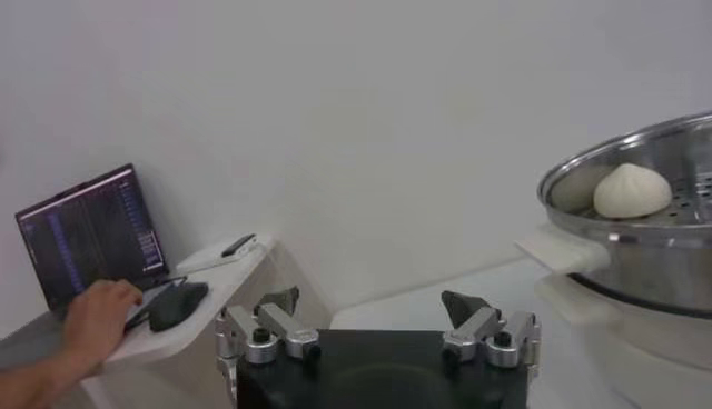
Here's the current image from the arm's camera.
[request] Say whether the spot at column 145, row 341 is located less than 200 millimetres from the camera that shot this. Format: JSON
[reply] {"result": false}
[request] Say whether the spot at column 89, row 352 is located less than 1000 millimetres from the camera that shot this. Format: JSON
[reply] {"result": true}
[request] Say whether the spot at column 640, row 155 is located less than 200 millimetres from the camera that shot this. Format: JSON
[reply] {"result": false}
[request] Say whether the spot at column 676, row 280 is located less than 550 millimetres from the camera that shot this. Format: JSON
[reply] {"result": true}
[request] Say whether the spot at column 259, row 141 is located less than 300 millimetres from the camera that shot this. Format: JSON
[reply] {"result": false}
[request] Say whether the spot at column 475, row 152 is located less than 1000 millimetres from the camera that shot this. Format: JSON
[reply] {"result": true}
